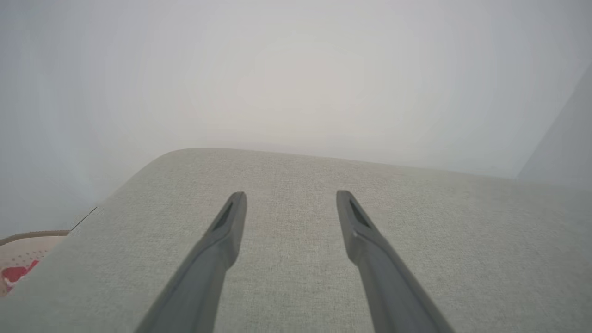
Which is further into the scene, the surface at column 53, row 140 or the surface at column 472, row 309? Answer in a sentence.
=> When the surface at column 53, row 140 and the surface at column 472, row 309 are compared by camera distance, the farther is the surface at column 53, row 140.
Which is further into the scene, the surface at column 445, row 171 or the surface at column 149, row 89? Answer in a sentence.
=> When the surface at column 445, row 171 and the surface at column 149, row 89 are compared by camera distance, the farther is the surface at column 149, row 89.
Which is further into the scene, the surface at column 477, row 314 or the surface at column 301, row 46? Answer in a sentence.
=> When the surface at column 477, row 314 and the surface at column 301, row 46 are compared by camera distance, the farther is the surface at column 301, row 46.
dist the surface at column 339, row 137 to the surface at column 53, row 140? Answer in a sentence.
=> A straight line from the surface at column 339, row 137 to the surface at column 53, row 140 would be 75.0 cm long.
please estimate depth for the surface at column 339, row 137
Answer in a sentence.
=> Measured from the camera, the surface at column 339, row 137 is 59.9 cm away.
